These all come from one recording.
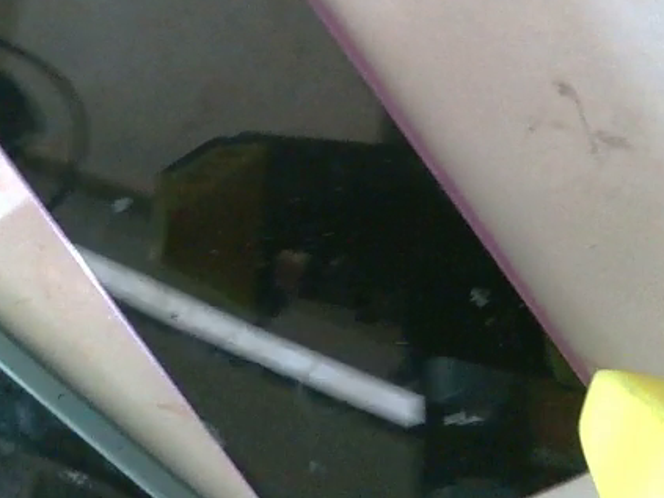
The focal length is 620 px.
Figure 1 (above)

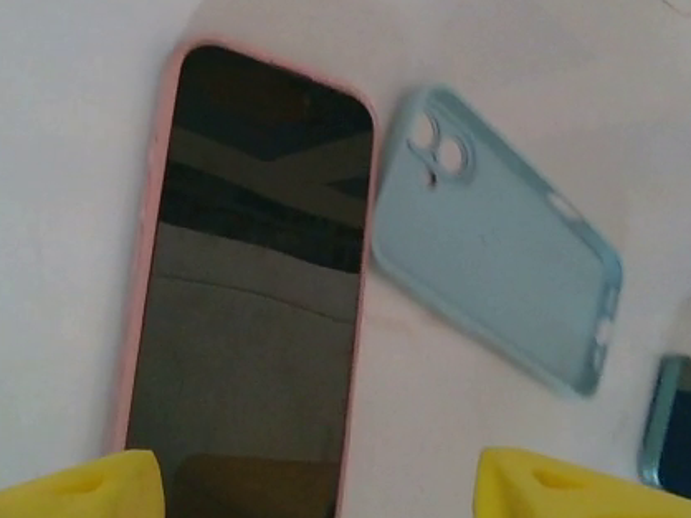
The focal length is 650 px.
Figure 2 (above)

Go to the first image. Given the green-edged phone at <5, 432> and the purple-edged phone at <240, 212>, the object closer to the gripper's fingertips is the purple-edged phone.
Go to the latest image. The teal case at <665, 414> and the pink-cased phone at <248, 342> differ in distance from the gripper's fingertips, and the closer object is the pink-cased phone.
